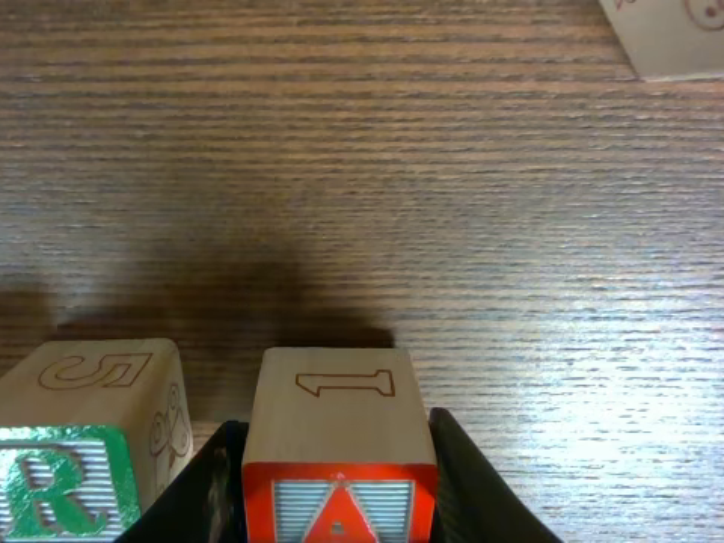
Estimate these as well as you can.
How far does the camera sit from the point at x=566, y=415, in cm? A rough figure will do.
11

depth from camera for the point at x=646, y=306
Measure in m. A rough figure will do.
0.11

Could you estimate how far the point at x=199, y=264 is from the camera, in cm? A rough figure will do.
10

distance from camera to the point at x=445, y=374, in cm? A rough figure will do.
11

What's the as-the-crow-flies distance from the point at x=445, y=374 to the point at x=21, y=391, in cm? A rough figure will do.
8

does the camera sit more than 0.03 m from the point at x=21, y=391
Yes.

